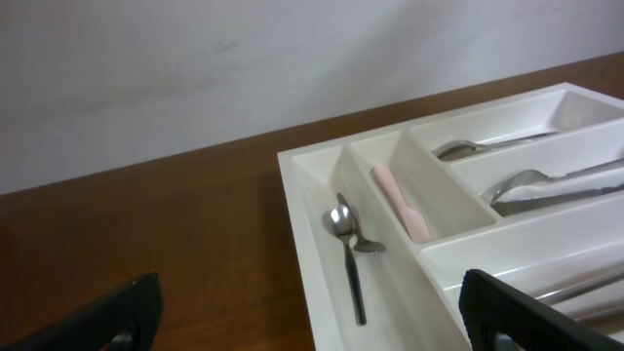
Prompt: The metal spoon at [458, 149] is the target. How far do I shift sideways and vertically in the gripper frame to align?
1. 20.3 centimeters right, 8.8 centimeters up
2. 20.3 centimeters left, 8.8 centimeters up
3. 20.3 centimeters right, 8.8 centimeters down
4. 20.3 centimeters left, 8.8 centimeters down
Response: 3.

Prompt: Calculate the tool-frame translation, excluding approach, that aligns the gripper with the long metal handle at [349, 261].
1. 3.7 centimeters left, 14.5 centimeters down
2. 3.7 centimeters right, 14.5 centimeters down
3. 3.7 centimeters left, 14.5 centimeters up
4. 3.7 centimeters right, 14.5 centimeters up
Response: 2.

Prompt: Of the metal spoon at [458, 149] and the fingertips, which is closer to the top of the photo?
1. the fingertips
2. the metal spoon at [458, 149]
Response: 2.

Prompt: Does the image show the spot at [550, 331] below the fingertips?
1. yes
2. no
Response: 1.

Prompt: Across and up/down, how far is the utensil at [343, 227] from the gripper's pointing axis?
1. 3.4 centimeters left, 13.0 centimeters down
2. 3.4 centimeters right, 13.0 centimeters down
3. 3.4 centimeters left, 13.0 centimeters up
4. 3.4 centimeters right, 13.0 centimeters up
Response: 2.

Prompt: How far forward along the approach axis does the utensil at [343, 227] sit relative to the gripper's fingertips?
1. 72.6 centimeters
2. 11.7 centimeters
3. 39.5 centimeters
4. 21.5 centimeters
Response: 4.

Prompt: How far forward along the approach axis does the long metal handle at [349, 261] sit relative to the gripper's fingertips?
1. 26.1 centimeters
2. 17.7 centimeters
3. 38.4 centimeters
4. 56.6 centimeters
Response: 2.

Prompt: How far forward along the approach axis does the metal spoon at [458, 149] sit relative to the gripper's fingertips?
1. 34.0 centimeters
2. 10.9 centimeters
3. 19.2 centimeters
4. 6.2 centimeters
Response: 1.

